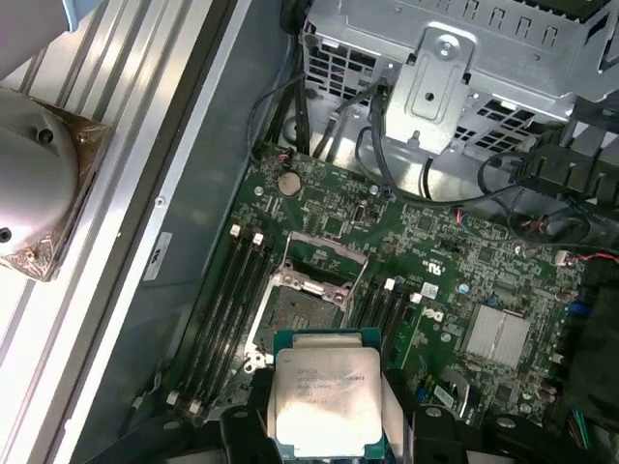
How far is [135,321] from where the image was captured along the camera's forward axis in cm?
22.8

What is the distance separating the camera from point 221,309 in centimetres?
32.8

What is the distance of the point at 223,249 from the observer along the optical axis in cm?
33.4

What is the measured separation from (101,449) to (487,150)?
381 millimetres

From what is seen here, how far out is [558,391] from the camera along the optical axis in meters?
0.314

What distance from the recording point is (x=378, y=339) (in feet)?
0.542

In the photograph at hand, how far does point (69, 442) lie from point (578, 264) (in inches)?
15.18

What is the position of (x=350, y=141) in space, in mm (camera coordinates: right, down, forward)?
(40, -87, 354)

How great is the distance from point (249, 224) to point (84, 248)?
0.163m

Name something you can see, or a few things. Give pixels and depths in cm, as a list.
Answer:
- cpu cover [330,244]: 33.2 cm

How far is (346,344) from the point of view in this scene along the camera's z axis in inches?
6.37

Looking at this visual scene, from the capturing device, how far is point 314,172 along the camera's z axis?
338 mm

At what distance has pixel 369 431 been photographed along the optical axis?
15.2cm

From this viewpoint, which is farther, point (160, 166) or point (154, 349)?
point (154, 349)

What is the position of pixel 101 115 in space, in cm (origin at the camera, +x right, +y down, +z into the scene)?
(-19.9, -11.7, 36.8)

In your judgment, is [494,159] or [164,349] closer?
[164,349]

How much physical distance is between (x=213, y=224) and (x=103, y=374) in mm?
149
